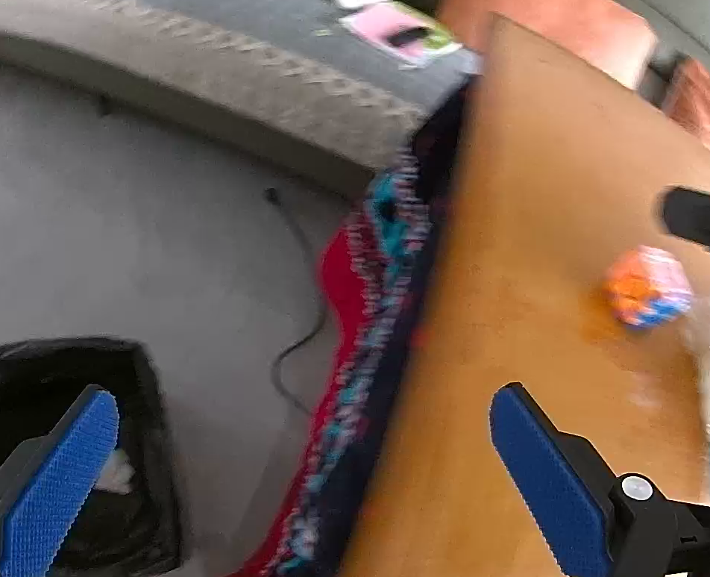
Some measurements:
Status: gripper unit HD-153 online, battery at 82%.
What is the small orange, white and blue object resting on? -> It is resting on the wooden tabletop.
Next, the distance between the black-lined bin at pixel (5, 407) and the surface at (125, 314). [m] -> 0.331 meters.
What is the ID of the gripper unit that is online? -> HD-153
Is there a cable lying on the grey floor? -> Yes, there is.
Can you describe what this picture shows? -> A blurry view past blue gripper fingers shows a wooden table with a small colorful object on it, a patterned red and dark fabric along its edge, a black bin and a cable on a grey floor, and a grey cushioned seat behind.
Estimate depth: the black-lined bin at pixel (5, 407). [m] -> 0.615 meters.
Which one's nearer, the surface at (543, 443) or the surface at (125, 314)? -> The surface at (543, 443).
